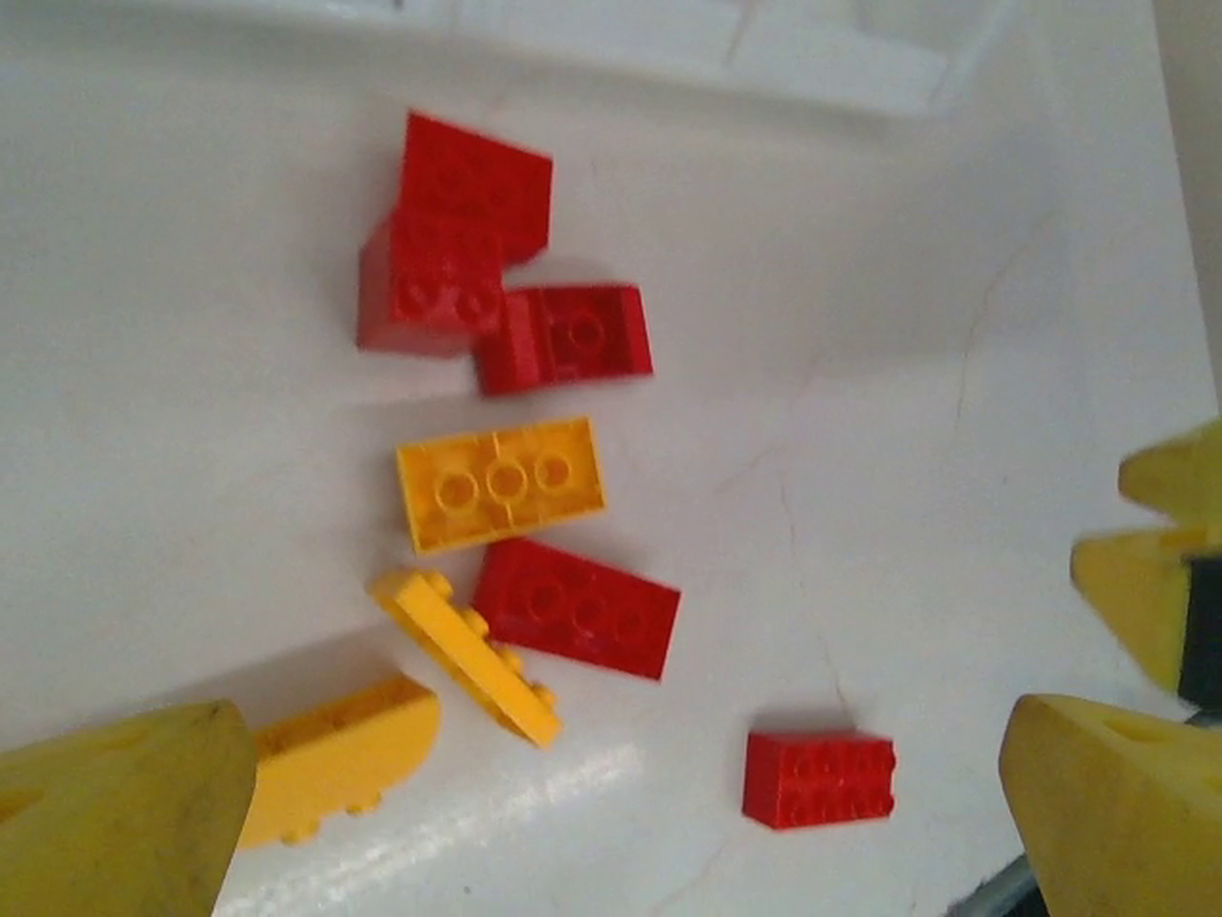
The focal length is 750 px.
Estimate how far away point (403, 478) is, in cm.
20.7
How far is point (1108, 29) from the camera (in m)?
0.50
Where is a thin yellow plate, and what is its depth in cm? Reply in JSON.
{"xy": [464, 660], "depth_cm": 20.5}
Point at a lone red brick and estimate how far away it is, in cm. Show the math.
Location: (820, 782)
Endpoints: (819, 732), (819, 826)
Apparent size = 826 − 732 = 94 px
Physical size ≈ 3.4 cm
Depth = focal length × physical size ÷ apparent size = 750 × 3.4 ÷ 94 = 27.1 cm
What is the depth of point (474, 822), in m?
0.23
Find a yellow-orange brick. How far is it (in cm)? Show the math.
Location: (503, 484)
Endpoints: (403, 500), (599, 468)
Apparent size = √((599 − 403)² + (500 − 468)²) = 199 px
Physical size ≈ 6.3 cm
Depth = focal length × physical size ÷ apparent size = 750 × 6.3 ÷ 199 = 23.7 cm
